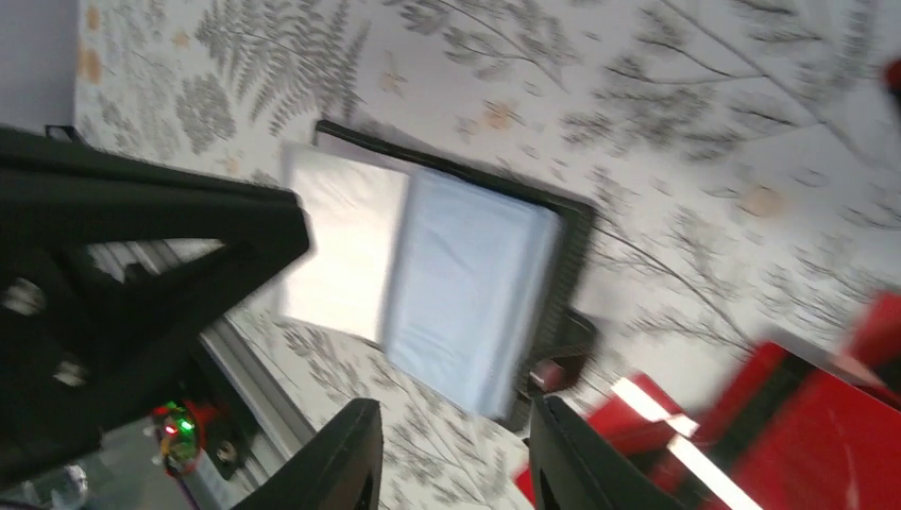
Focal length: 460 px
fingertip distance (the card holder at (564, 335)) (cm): 9.7
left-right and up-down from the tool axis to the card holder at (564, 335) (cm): right by 4.1 / down by 3.4
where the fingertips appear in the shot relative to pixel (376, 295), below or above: below
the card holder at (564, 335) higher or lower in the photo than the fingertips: higher
